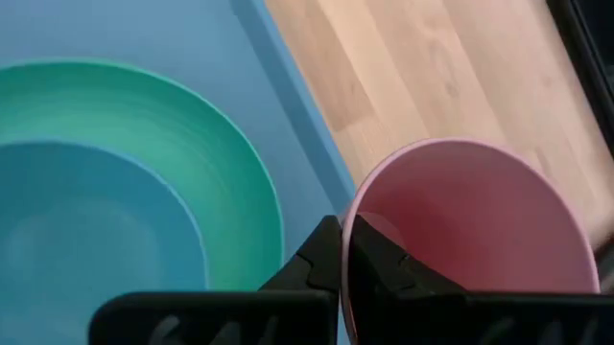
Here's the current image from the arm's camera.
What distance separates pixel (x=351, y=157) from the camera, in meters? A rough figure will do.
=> Around 0.30 meters.
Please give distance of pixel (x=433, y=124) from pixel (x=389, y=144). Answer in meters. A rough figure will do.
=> Around 0.06 meters.
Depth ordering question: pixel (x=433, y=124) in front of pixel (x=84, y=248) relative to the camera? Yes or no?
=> No.
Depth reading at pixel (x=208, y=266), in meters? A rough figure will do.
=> Around 0.23 meters.
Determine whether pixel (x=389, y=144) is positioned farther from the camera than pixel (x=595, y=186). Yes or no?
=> No.
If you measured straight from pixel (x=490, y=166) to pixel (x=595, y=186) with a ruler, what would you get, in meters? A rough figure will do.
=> Around 0.45 meters.
